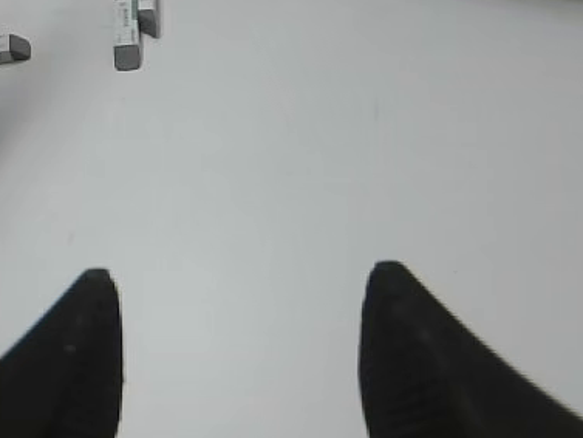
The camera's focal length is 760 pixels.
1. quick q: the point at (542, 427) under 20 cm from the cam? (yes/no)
Yes.
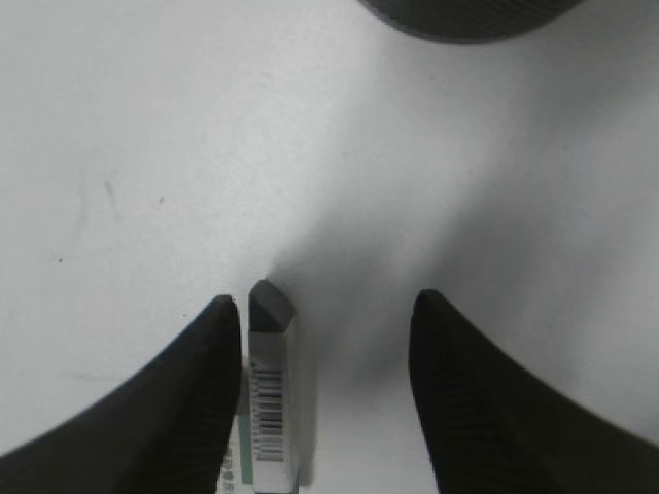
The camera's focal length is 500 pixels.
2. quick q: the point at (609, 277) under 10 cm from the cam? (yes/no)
No.
